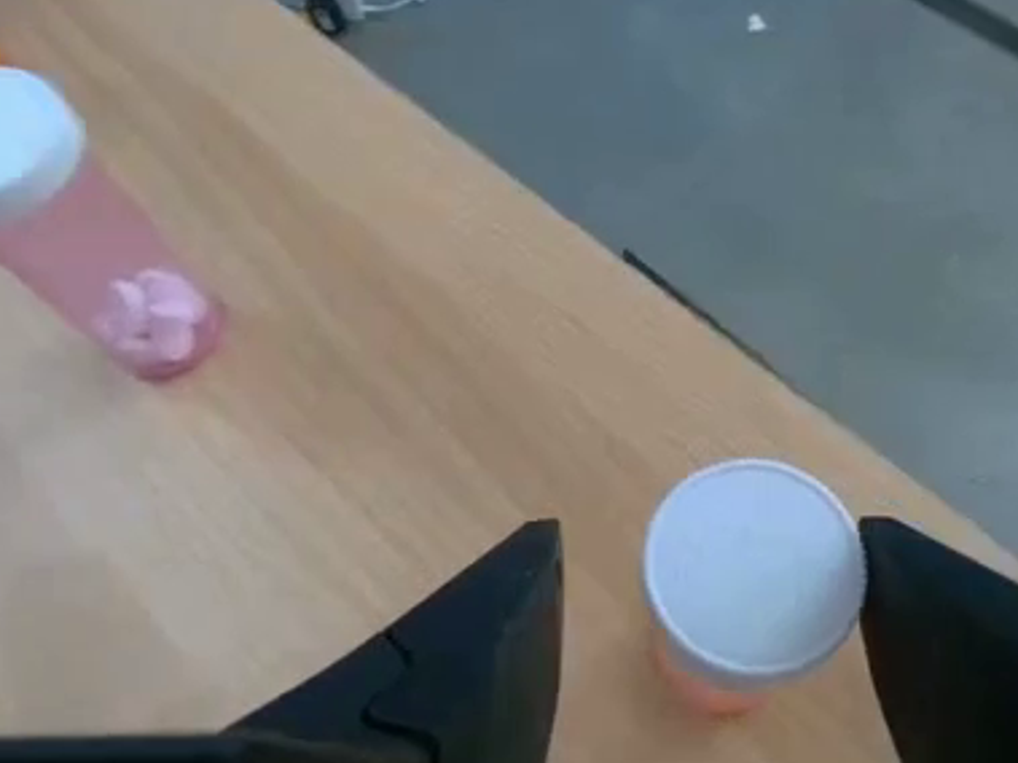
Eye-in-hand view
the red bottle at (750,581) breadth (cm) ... 2.5
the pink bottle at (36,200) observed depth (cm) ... 12.9
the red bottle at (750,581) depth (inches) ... 3.9
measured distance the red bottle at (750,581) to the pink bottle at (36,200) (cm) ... 11.9
